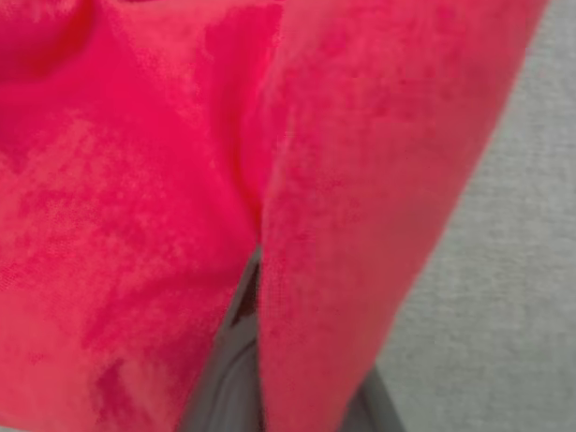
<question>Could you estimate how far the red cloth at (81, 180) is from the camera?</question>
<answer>~131 mm.</answer>
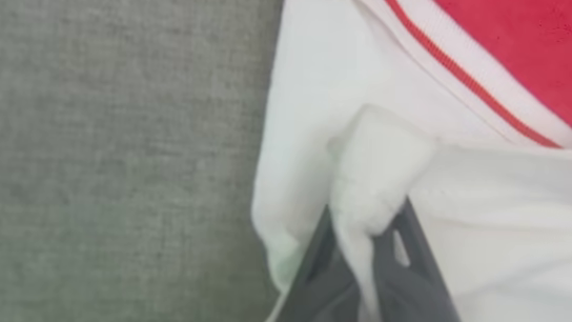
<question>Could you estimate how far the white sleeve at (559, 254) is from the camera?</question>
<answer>~130 mm.</answer>
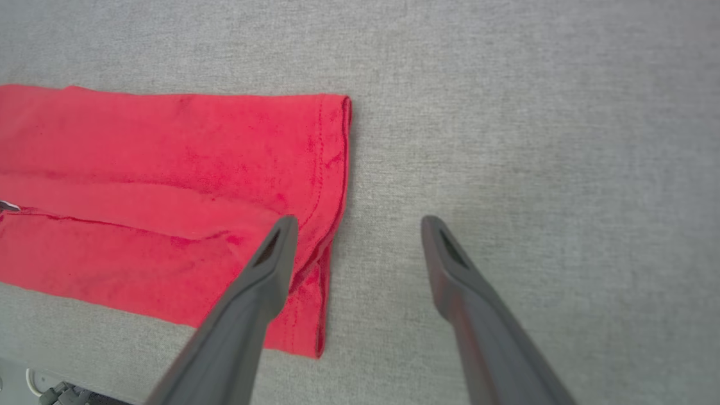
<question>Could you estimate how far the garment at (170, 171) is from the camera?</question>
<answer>~196 mm.</answer>
